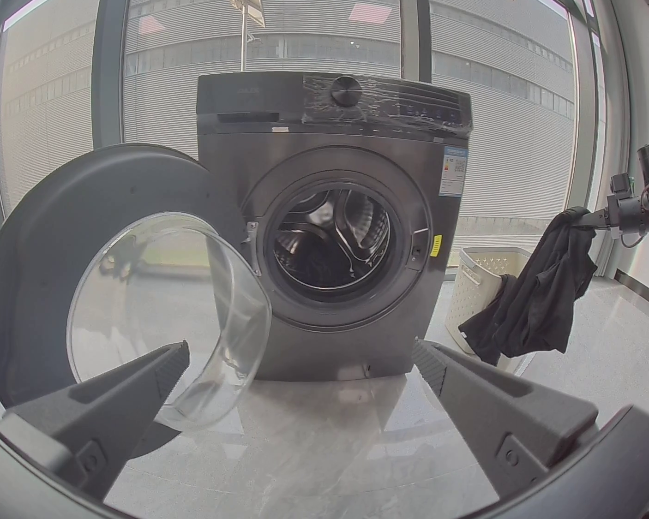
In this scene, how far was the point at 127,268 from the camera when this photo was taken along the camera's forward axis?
0.212 meters

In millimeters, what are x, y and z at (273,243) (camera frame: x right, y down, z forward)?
(-110, -33, 515)

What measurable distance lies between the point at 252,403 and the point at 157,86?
54.83 inches

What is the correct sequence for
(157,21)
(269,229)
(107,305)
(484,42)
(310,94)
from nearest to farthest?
(107,305)
(310,94)
(269,229)
(157,21)
(484,42)

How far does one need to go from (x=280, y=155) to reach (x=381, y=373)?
705 mm

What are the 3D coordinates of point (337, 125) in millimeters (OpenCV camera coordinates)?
(30, -252, 410)

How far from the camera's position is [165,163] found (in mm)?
232

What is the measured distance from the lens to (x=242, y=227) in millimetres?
430

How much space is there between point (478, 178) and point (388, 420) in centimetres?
121.4

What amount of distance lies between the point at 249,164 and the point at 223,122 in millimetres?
96

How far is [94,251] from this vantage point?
6.64 inches

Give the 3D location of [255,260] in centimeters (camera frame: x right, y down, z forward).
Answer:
(-15.5, 0.4, 52.7)

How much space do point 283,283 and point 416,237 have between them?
33.0 centimetres

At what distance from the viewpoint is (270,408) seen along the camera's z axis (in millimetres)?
643

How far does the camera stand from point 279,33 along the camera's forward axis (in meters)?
0.768

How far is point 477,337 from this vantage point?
29.47 inches

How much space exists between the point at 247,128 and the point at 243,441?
0.753 metres

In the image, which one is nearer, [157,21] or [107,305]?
[107,305]

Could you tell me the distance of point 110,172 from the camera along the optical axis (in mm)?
166

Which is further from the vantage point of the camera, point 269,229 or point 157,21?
point 157,21

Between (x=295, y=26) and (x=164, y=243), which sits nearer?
(x=164, y=243)

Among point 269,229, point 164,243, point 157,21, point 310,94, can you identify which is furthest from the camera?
point 157,21

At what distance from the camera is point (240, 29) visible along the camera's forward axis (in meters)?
0.736
